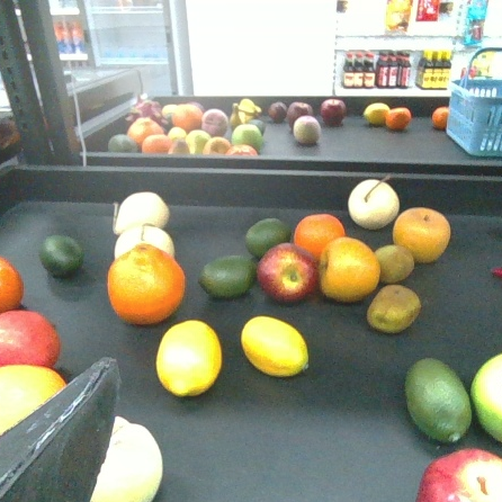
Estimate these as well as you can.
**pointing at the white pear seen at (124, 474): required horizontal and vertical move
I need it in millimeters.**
Jog 119 millimeters to the left and 229 millimeters down.

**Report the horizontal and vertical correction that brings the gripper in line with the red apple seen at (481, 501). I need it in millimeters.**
132 millimeters to the right and 210 millimeters down to line up with the red apple seen at (481, 501).

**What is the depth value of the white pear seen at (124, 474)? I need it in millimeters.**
I'd say 336 millimeters.

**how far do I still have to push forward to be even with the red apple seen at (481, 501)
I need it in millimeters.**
Around 106 millimeters forward.

